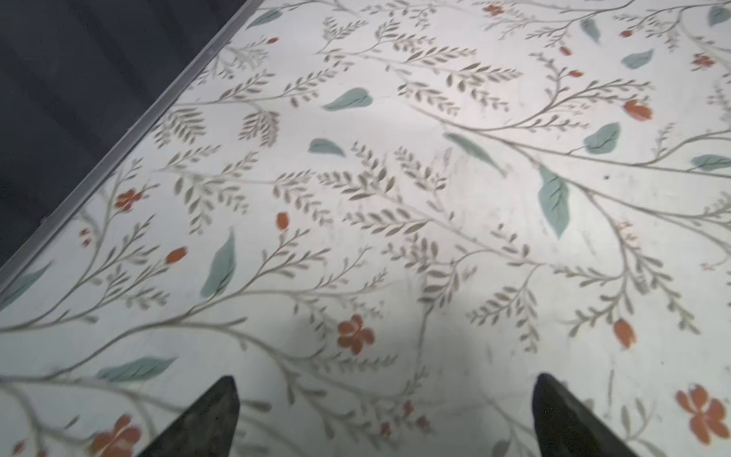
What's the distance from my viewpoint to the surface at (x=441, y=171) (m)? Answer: 0.172 meters, roughly.
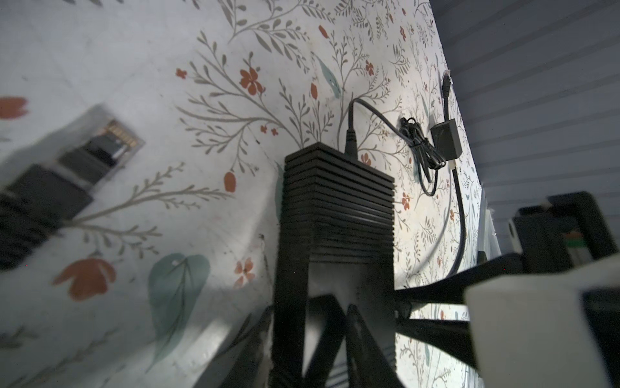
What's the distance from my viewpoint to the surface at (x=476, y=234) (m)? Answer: 0.434 meters, roughly.
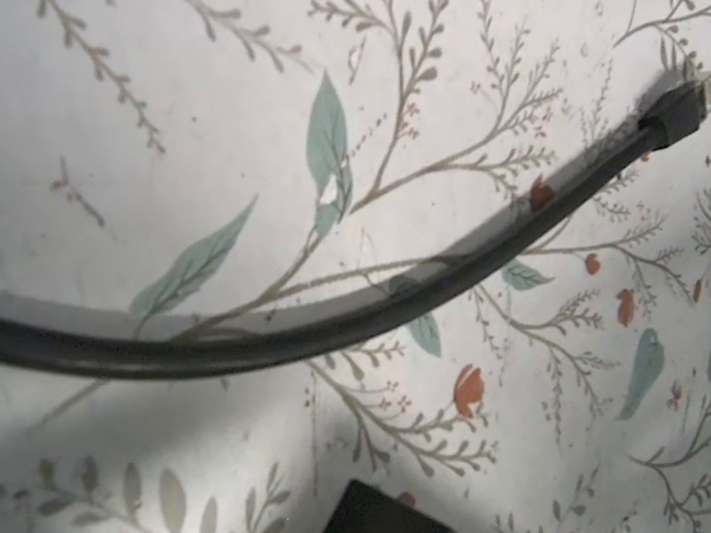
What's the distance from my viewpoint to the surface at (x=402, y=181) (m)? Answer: 0.143 meters, roughly.
